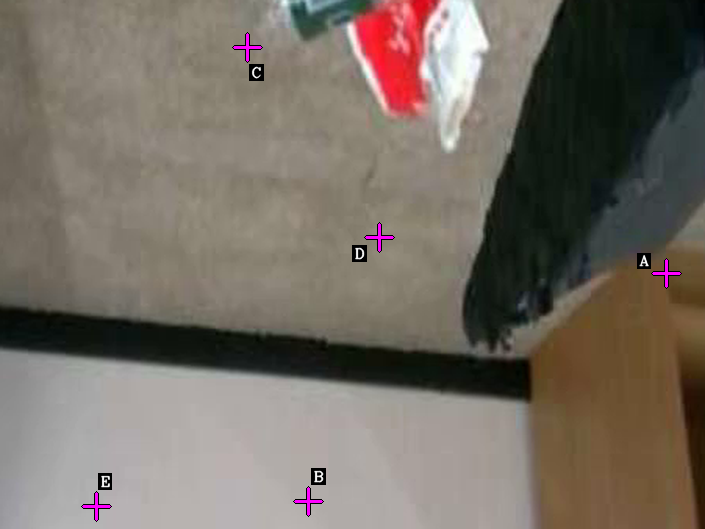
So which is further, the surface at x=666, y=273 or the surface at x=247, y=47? The surface at x=666, y=273 is the farther one.
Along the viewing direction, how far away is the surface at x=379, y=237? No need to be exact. Around 93 cm.
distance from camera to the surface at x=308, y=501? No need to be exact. Roughly 110 cm.
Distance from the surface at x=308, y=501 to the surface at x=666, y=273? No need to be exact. 51 cm
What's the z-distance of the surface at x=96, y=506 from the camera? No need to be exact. It's roughly 101 cm from the lens.
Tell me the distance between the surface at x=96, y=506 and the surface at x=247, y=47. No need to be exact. I get 59 cm.
